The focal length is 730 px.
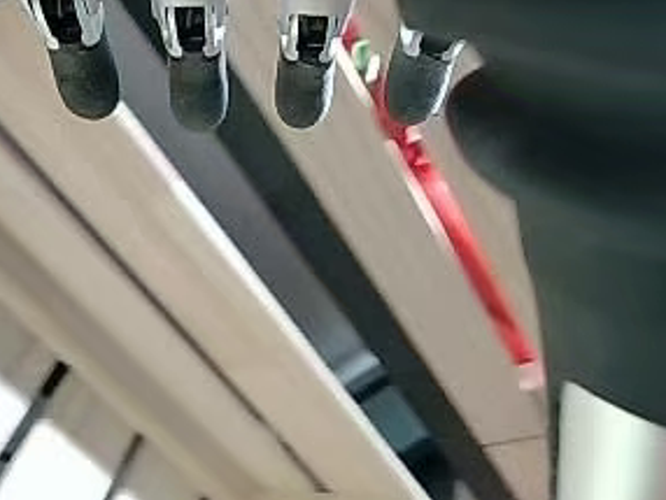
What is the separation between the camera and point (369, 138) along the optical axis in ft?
1.301

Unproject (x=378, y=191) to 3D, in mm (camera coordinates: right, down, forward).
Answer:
(25, -32, 419)

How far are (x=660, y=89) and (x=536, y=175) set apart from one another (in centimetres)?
1.3

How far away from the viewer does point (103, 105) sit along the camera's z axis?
16.8 centimetres

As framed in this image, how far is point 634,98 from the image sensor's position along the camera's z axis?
6.4 cm

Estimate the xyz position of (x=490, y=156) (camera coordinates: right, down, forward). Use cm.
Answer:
(1.5, -0.9, 7.5)

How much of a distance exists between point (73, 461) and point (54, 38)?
358 millimetres

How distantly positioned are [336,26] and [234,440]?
0.404m

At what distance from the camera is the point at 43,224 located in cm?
41.2

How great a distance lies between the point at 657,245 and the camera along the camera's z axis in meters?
0.069

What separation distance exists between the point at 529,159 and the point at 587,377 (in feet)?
0.089

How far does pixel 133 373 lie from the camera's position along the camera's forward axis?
1.596 ft

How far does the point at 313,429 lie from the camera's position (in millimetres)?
484

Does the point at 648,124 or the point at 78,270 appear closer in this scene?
the point at 648,124

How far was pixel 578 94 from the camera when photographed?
68 millimetres

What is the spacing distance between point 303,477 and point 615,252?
1.574ft

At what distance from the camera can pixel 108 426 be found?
46.8 centimetres

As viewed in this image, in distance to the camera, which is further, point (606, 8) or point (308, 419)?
point (308, 419)

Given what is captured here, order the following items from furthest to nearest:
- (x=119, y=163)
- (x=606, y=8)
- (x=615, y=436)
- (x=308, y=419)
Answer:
1. (x=308, y=419)
2. (x=119, y=163)
3. (x=615, y=436)
4. (x=606, y=8)

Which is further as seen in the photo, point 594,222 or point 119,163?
point 119,163

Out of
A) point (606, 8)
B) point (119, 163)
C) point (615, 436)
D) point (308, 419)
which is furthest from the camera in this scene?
point (308, 419)

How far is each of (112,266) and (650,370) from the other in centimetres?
38.6

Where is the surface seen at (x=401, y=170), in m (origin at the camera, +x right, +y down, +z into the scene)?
(0.037, -0.043, 0.408)
